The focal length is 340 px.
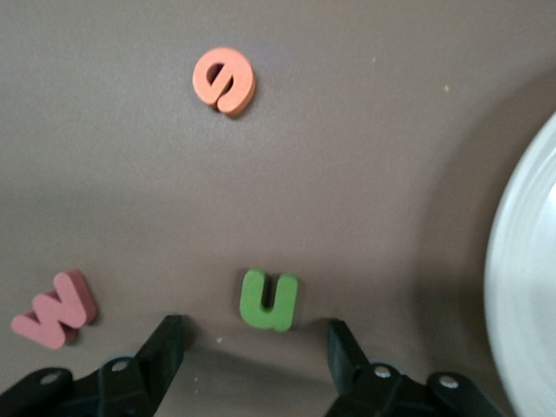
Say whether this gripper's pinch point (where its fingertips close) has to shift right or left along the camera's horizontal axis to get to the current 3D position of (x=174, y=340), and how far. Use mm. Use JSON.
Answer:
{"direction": "left", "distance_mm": 34}

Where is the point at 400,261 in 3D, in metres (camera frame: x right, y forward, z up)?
(0.053, 0.146, -0.023)

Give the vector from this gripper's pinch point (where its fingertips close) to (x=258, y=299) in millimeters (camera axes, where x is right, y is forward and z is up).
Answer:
(1, -18, 21)

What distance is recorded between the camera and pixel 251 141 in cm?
14.9

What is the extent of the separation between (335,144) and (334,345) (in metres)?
0.084

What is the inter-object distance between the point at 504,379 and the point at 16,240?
212 mm

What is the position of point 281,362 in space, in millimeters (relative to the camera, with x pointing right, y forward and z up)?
(1, 150, -69)

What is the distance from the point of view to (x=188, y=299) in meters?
0.152

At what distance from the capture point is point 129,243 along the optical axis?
153mm

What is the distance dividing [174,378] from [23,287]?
3.25 inches

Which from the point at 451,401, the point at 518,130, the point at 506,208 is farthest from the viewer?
the point at 518,130

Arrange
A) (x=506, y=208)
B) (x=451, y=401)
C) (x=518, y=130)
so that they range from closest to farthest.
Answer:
(x=451, y=401)
(x=506, y=208)
(x=518, y=130)

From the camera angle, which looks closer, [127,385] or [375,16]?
[127,385]

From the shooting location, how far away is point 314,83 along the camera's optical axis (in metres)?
0.147

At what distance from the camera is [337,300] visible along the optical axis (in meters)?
0.148

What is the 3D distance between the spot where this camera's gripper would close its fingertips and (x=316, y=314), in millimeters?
34

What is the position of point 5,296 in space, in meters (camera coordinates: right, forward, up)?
(-0.129, 0.157, -0.041)

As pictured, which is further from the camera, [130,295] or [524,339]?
[130,295]

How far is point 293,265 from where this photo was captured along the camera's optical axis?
0.149 metres

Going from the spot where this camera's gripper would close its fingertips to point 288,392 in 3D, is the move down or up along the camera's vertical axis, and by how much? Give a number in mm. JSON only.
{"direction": "down", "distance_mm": 22}

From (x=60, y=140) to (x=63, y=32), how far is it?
0.049 m

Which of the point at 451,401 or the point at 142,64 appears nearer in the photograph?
the point at 451,401

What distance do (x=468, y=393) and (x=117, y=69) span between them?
18.3 cm

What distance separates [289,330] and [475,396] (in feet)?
0.246

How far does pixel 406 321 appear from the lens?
14.6 cm

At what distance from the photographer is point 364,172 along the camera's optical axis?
0.147 metres

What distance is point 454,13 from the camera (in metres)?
0.143
